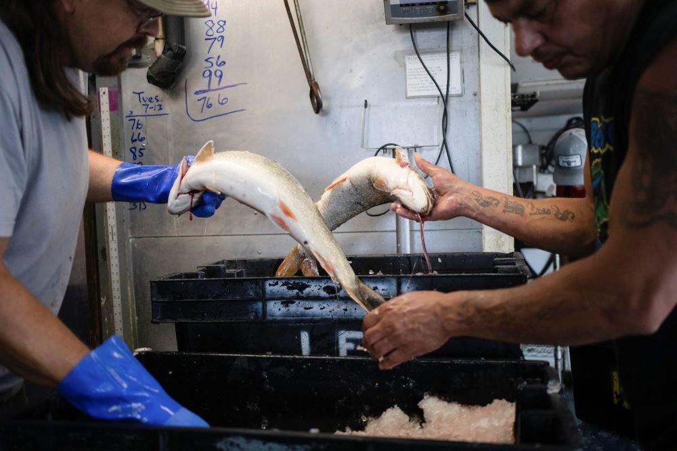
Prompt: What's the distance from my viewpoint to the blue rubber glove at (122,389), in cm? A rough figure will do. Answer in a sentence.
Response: The blue rubber glove at (122,389) sits 133 centimeters from the camera.

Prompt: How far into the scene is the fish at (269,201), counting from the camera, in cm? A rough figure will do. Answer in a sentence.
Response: The camera is separated from the fish at (269,201) by 170 centimeters.

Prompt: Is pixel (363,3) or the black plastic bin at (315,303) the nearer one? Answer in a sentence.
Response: The nearer to the camera, of pixel (363,3) and the black plastic bin at (315,303), is the black plastic bin at (315,303).

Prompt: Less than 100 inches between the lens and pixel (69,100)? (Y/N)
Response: Y

